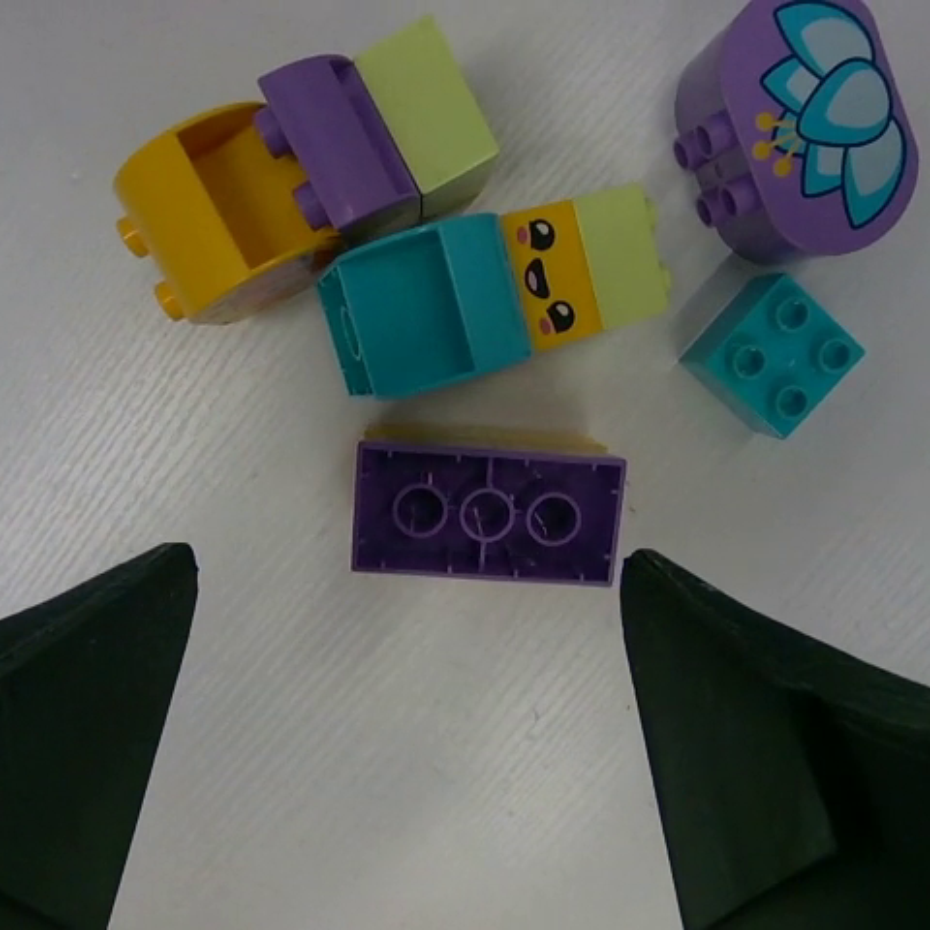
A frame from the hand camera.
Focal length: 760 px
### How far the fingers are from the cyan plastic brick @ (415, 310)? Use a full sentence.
The distance from the fingertips to the cyan plastic brick @ (415, 310) is 5.2 centimeters.

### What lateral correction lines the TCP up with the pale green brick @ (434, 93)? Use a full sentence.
The off-center distance of the pale green brick @ (434, 93) from the gripper centerline is 0.6 centimeters to the right.

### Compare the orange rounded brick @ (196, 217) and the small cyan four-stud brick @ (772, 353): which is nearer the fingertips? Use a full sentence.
For the orange rounded brick @ (196, 217) versus the small cyan four-stud brick @ (772, 353), the item nearer the tool tip is the orange rounded brick.

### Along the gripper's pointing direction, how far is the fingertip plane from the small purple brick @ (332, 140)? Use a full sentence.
The gripper's remaining advance to be level with the small purple brick @ (332, 140) is 6.0 centimeters.

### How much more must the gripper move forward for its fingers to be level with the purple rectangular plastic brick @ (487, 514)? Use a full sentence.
Projected onto the approach axis, the distance from the fingertips to the purple rectangular plastic brick @ (487, 514) comes to 2.8 centimeters.

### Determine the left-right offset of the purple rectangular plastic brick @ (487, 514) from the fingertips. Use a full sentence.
The arm's lateral step to align the jaws with the purple rectangular plastic brick @ (487, 514) is 1.9 centimeters to the right.

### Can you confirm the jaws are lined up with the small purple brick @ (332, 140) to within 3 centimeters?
No.

